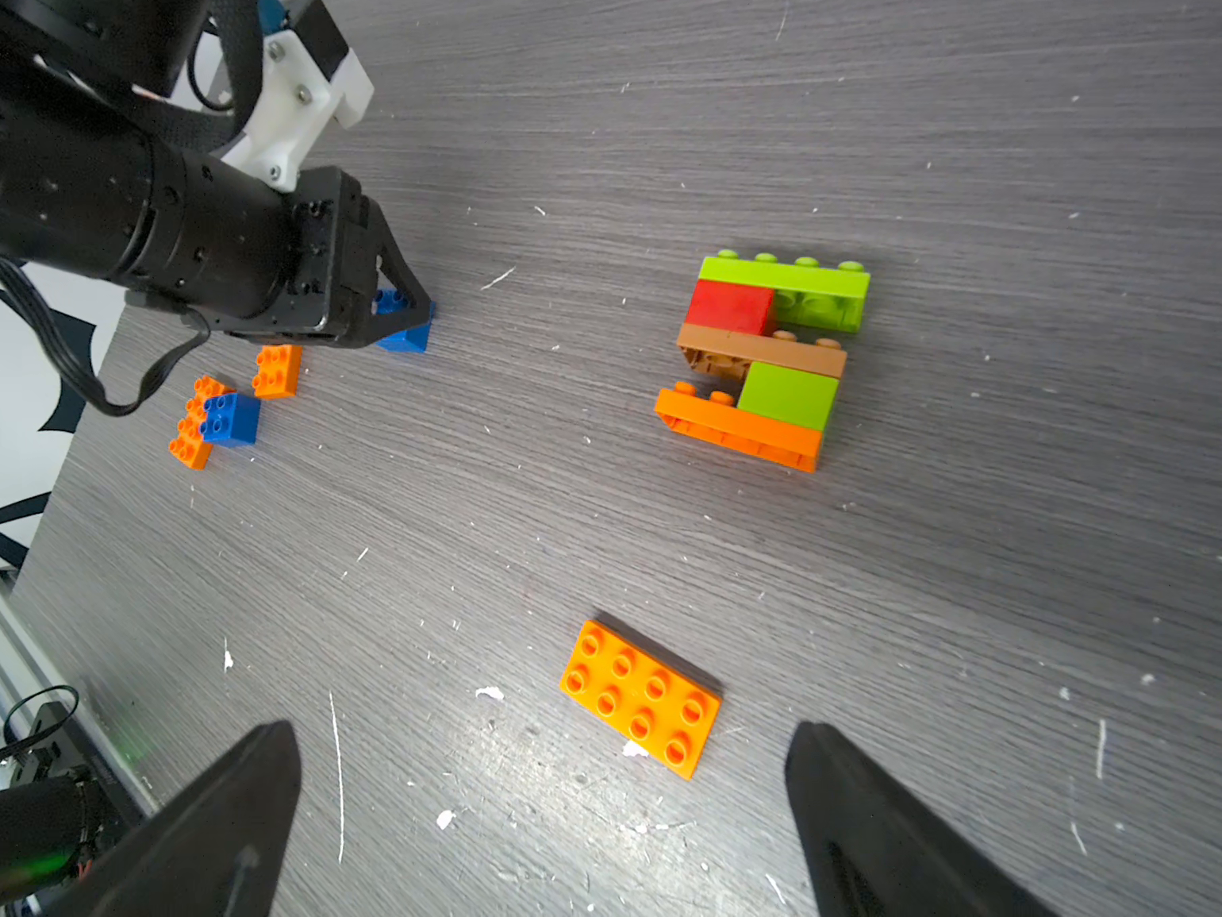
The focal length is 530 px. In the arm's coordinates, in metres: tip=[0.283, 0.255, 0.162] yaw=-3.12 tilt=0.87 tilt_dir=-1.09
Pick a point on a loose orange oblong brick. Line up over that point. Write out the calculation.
Loose orange oblong brick: pixel (639, 699)
Going straight down, the gripper lands at: (728, 672)
Error right in the picture ≈ -0.036 m
Error up in the picture ≈ -0.011 m
Picture right, in the arm's axes = (cos(yaw), sin(yaw)) = (cos(-3.12), sin(-3.12)) = (-1.000, -0.022)
Picture up, in the arm's axes = (-sin(yaw), cos(yaw)) = (0.022, -1.000)
Move = error right × picture right + error up × picture up = -0.036 × (-1.000, -0.022) + (-0.011) × (0.022, -1.000) = (0.036, 0.012) m
New position = tip + move = (0.283, 0.255) + (0.036, 0.012) = (0.319, 0.267) m
Distance to move = √(0.036² + 0.012²) = 0.038 m
Lined up before the move (within 0.02 m)? 0.038 ≥ 0.02, so no
